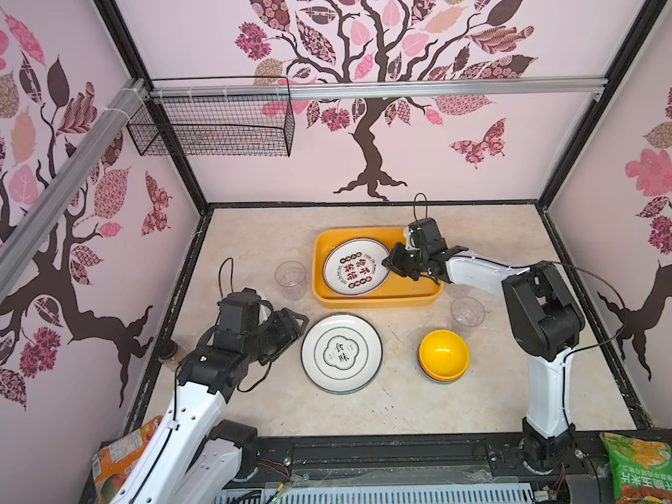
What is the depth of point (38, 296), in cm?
63.9
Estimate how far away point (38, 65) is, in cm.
63.8
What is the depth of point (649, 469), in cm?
70.6
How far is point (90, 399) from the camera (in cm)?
61.4
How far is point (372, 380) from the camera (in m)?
0.84
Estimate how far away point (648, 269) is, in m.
0.82
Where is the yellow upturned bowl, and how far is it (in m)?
(443, 356), 0.873 m
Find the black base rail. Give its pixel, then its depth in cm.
(493, 458), 75.4 cm
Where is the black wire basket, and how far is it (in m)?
(162, 126), 0.988 m
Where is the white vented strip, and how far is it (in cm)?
(215, 500), 72.1 cm
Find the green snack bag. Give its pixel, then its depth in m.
(644, 477), 0.702 m
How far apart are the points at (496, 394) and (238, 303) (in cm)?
63.4
